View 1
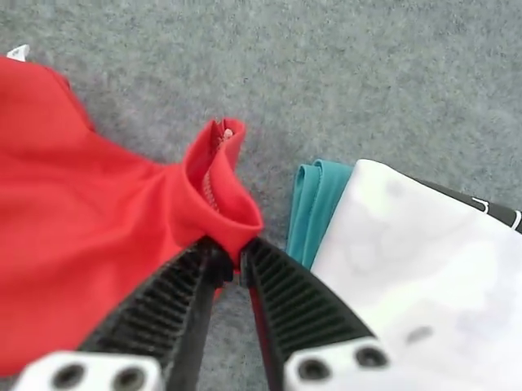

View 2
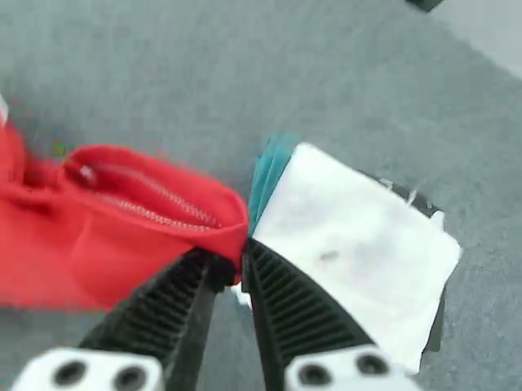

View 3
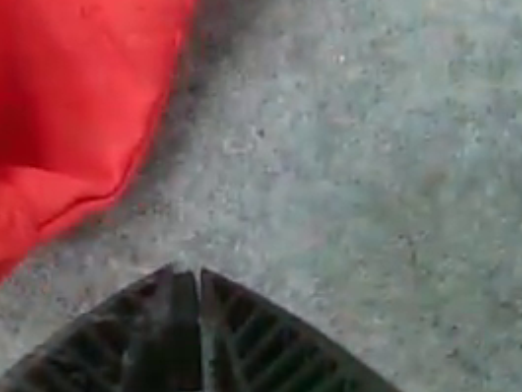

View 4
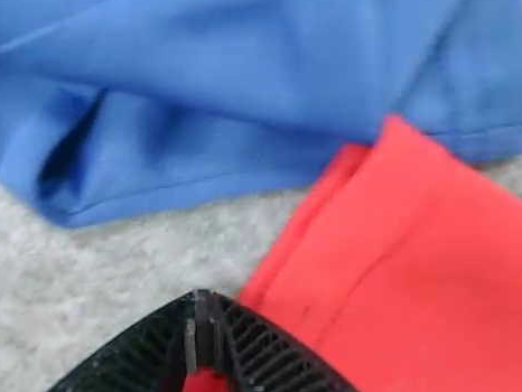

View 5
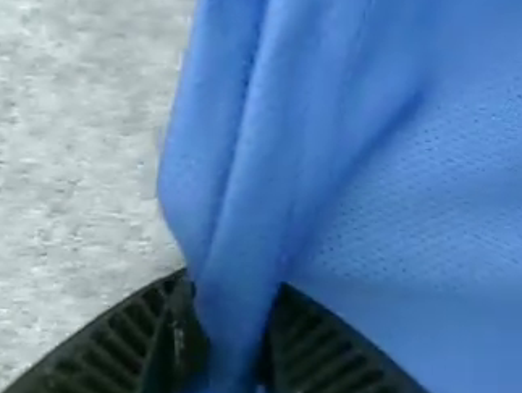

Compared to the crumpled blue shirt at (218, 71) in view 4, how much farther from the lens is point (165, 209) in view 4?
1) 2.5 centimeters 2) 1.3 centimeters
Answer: 1
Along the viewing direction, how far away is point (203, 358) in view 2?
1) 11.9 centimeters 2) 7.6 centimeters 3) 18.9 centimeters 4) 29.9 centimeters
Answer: 4
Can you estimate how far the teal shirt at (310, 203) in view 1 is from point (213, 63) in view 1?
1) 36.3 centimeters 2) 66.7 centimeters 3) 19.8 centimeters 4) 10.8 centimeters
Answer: 4
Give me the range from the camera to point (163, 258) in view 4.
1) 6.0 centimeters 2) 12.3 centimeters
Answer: 2
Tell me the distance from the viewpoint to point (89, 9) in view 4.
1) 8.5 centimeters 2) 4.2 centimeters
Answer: 1
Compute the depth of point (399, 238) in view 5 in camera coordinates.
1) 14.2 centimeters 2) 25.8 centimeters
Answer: 1
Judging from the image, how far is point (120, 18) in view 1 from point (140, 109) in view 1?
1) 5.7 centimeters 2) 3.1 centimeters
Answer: 1
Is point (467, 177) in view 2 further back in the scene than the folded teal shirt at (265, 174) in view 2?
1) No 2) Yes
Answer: 2
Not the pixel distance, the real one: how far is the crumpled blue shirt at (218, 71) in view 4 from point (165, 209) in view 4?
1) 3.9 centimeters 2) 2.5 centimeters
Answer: 1
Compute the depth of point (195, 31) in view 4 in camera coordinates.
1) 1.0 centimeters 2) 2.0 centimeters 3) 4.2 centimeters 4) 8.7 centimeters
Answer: 4
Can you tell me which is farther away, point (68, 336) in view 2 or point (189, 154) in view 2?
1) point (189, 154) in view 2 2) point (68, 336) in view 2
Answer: 1
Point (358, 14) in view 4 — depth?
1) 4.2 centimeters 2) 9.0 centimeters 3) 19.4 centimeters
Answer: 2
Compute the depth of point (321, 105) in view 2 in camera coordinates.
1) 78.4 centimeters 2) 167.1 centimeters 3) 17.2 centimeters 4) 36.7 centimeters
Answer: 4
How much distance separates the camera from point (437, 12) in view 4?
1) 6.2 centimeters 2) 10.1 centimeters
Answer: 2
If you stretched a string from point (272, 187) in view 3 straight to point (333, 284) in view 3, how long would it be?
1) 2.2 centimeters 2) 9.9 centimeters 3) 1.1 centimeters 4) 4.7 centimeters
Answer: 1
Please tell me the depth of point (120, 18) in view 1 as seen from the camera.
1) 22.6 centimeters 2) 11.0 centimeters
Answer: 1
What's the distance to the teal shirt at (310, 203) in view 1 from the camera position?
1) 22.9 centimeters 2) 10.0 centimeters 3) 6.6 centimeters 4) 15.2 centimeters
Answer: 1
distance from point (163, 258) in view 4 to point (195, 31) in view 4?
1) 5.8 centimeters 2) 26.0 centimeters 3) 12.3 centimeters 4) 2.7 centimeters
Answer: 1
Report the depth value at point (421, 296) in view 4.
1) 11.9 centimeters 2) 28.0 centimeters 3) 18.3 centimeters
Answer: 1
